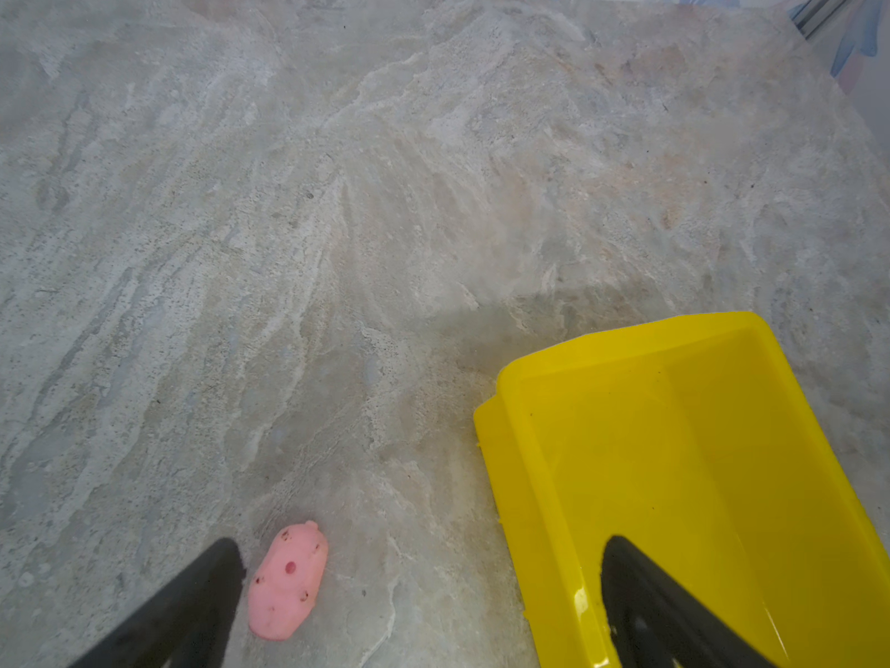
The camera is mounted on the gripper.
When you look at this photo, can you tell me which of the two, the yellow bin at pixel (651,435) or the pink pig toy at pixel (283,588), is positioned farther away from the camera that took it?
the yellow bin

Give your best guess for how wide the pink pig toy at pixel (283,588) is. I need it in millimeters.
29 millimeters

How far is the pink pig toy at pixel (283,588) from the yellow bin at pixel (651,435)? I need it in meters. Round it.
0.24 meters

